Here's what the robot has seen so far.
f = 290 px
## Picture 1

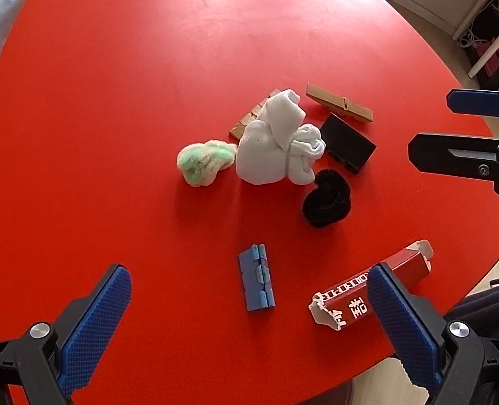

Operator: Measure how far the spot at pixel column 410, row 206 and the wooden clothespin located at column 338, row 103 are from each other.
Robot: ~96 millimeters
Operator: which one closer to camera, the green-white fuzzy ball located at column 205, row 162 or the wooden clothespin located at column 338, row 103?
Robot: the green-white fuzzy ball
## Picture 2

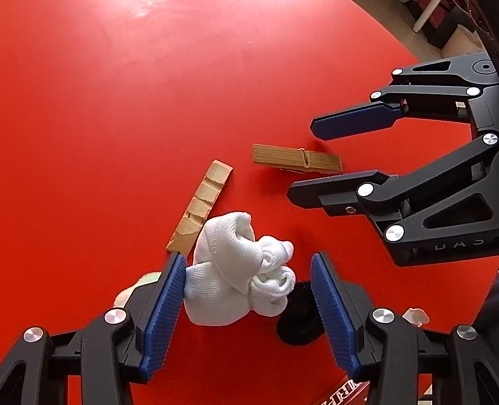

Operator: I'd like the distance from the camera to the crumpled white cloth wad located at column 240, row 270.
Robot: ~104 millimeters
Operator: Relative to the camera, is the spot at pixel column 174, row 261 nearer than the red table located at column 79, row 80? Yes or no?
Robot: yes
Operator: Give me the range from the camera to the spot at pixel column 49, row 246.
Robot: ~132 millimeters
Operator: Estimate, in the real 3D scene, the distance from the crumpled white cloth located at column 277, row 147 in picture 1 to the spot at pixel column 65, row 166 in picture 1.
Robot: ~133 millimeters
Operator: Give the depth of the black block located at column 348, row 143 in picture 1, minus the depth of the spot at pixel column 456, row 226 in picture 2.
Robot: 106 millimeters
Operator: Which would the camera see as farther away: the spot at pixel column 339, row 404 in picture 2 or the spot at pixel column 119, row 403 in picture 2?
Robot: the spot at pixel column 339, row 404 in picture 2
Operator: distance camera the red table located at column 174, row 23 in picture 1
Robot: ~232 millimeters
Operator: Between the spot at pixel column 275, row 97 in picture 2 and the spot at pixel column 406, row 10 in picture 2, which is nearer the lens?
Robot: the spot at pixel column 275, row 97 in picture 2
